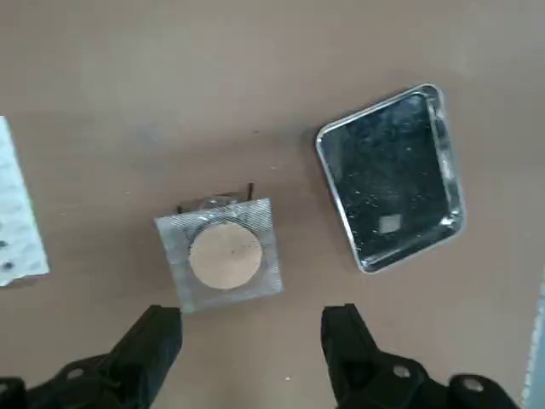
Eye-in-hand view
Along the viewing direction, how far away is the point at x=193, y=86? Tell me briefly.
The camera is 17.4 inches from the point at x=193, y=86.
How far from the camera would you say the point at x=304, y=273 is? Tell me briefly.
Close to 21.8 inches.
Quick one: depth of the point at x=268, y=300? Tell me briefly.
That's 21.9 inches.
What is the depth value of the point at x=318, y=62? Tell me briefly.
Maybe 18.2 inches.
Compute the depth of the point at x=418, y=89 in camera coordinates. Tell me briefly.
The point at x=418, y=89 sits about 19.3 inches away.
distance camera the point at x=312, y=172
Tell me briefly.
It's 20.0 inches away.
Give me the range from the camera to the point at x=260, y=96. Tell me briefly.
18.2 inches from the camera.
